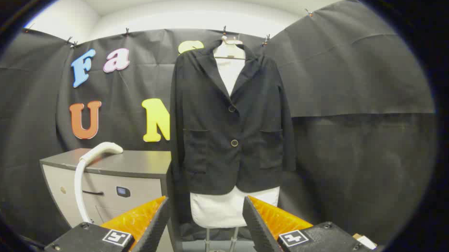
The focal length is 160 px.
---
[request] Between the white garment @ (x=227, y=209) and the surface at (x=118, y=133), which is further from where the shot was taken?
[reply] The surface at (x=118, y=133)
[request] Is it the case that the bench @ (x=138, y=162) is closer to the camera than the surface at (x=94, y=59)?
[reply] Yes
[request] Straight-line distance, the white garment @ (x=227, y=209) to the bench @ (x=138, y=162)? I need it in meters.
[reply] Approx. 0.358 m
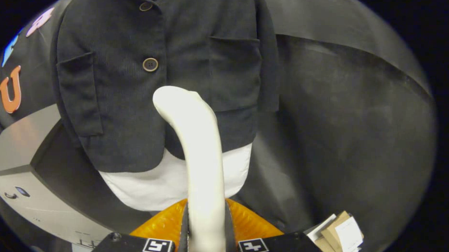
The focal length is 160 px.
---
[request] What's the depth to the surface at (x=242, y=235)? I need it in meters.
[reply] Approx. 0.074 m
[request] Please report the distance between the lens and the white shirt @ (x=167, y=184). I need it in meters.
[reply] Approx. 0.275 m
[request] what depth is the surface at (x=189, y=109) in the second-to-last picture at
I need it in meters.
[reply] Approx. 0.490 m
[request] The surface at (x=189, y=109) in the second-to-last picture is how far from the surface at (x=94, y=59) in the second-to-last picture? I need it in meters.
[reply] Approx. 0.969 m
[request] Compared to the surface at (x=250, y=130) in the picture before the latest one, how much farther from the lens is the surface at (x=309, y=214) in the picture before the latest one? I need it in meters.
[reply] Approx. 0.168 m
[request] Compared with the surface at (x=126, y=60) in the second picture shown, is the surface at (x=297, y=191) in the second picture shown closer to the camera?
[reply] No
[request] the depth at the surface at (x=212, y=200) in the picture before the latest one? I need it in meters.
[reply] Approx. 0.454 m
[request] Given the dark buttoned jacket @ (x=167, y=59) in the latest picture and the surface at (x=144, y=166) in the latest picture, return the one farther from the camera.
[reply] The surface at (x=144, y=166) in the latest picture
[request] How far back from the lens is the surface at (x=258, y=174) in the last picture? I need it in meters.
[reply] Approx. 0.936 m
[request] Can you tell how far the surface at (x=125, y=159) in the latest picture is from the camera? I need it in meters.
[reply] Approx. 0.213 m
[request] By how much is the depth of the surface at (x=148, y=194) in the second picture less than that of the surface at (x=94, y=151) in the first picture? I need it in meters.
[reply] 0.119 m
